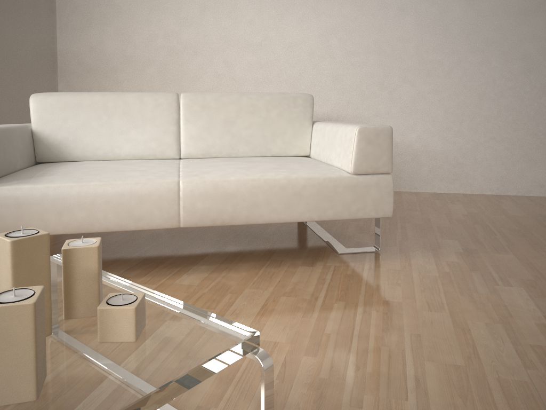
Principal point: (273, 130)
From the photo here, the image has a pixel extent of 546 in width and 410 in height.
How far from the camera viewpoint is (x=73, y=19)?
14.2ft

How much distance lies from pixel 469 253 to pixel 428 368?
3.43 feet

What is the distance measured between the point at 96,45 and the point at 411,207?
10.1 feet

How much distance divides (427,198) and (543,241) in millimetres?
1119

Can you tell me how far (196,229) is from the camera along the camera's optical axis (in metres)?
2.52

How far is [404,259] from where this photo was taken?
201cm

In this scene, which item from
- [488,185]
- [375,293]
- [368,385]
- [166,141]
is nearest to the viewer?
[368,385]

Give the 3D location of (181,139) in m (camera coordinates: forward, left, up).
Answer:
(2.40, 0.47, -0.05)

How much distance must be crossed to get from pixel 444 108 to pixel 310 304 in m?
2.46

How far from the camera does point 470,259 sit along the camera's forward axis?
2.00 m

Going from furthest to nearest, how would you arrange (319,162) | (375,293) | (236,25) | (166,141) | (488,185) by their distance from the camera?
(236,25) → (488,185) → (166,141) → (319,162) → (375,293)

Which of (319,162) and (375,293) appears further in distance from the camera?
(319,162)

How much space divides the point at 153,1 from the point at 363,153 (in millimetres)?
2883

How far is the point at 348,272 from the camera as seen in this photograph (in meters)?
1.85

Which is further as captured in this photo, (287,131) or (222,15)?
(222,15)

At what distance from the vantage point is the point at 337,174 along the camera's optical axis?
6.33 ft

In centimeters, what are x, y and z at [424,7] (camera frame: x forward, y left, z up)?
(357, -116, 94)

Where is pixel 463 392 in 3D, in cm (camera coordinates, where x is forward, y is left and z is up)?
(106, -43, -60)

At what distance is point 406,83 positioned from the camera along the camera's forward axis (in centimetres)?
363

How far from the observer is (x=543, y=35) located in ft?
11.1

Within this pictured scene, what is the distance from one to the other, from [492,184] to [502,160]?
192 mm

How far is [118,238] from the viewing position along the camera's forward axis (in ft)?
7.74

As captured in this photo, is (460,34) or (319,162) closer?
(319,162)
